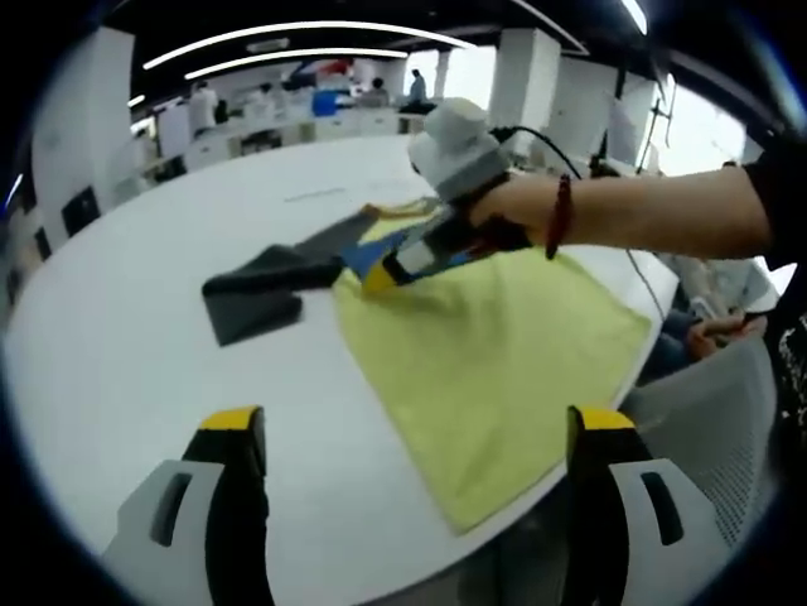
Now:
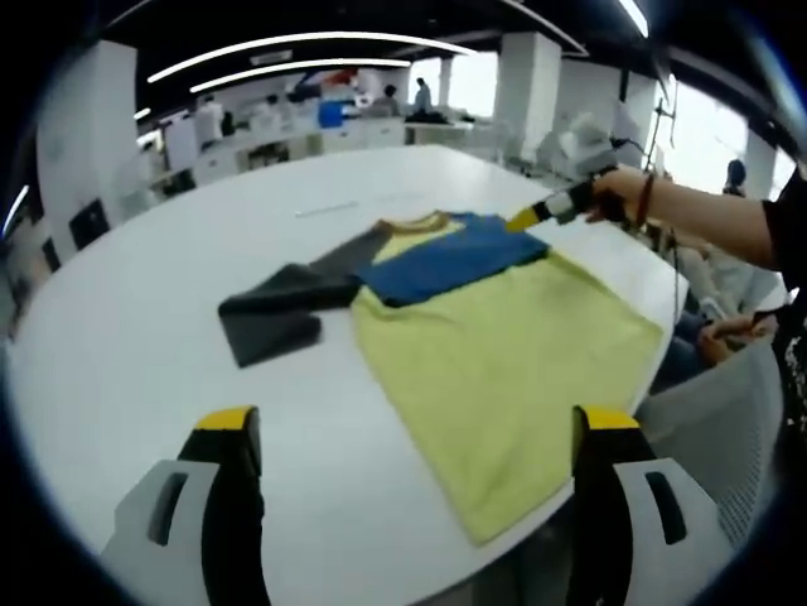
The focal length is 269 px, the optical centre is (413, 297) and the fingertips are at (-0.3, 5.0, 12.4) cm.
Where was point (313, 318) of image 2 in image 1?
[294, 298]
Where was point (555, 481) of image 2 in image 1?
[538, 470]
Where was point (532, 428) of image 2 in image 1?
[515, 417]
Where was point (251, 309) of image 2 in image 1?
[234, 289]
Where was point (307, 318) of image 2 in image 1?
[288, 298]
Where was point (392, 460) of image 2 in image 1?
[372, 444]
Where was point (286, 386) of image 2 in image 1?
[270, 367]
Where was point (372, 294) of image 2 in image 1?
[354, 276]
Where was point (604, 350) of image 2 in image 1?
[591, 341]
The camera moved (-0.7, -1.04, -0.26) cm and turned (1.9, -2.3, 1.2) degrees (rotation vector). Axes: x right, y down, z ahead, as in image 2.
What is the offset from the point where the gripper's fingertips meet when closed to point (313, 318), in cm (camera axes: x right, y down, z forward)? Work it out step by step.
Same point in image 1: (294, 298)
Lens distortion: small
Without the rotation = (294, 298) rotated by (-1.9, 2.3, -1.2) degrees = (307, 309)
Shift in y = 309 - 318 = -9 px, too small to triangulate
Estimated depth ≈ 26.2 cm
Right of the camera ≈ -10.3 cm
Down from the camera ≈ 2.2 cm
From the fingertips = (right, down, depth) - fingertips = (-10.3, 2.2, 26.2) - (-0.3, 5.0, 12.4) = (-10.0, -2.8, 13.8) cm
Would the fingertips close on that exact spot? no
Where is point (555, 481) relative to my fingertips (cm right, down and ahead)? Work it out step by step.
Same point in image 1: (538, 470)
Lens distortion: too large to triangulate
Estimated depth ≈ 15.0 cm
Right of the camera ≈ 11.0 cm
Down from the camera ≈ 14.3 cm
From the fingertips = (right, down, depth) - fingertips = (11.0, 14.3, 15.0) - (-0.3, 5.0, 12.4) = (11.3, 9.3, 2.6) cm
Would the fingertips close on that exact spot? no
